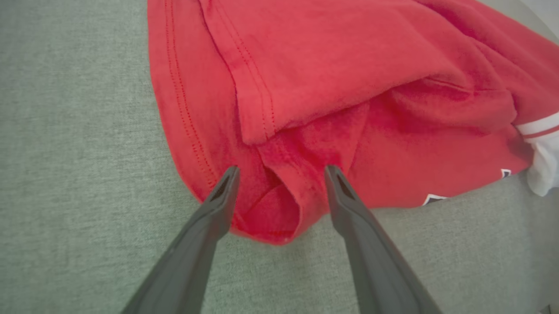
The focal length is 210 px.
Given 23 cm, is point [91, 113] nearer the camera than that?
yes
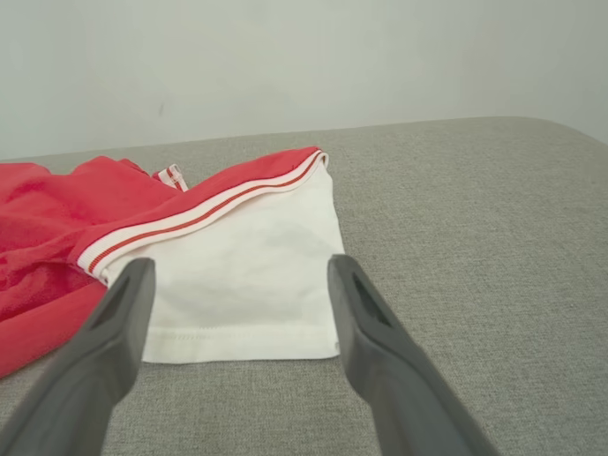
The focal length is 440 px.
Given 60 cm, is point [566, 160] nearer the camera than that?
yes
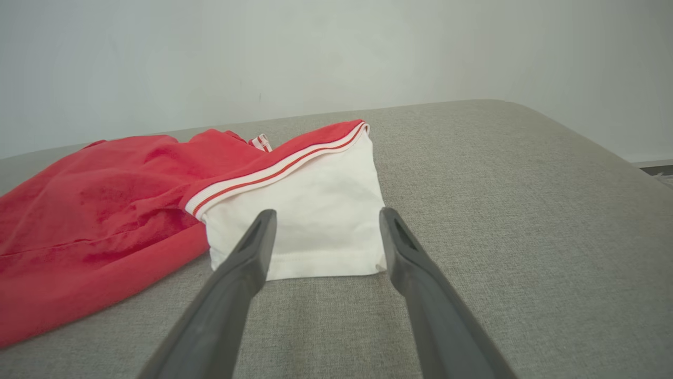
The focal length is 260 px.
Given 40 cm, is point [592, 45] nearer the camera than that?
no
